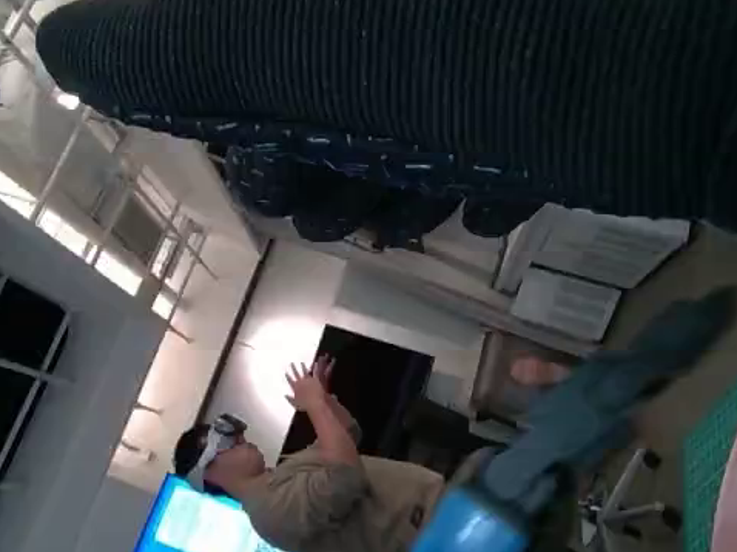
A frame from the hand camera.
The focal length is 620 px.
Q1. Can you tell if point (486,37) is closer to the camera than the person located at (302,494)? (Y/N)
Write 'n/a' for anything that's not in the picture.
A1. Y.

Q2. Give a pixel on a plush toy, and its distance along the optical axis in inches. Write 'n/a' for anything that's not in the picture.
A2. n/a

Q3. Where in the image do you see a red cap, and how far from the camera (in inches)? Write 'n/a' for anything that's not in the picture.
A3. n/a

